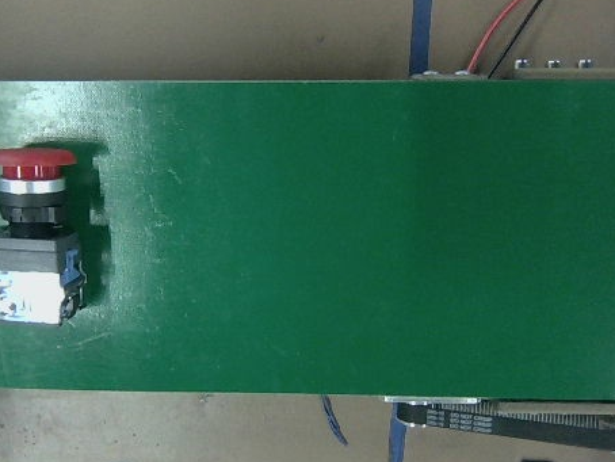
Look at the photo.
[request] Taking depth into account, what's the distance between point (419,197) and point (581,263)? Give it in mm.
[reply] roughly 82 mm
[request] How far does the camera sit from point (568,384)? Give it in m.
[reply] roughly 0.304 m
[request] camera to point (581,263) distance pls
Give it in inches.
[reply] roughly 11.9 in
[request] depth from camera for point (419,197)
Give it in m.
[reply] roughly 0.299 m
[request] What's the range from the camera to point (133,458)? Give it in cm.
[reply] roughly 38.4 cm
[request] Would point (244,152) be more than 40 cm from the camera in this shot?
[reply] no
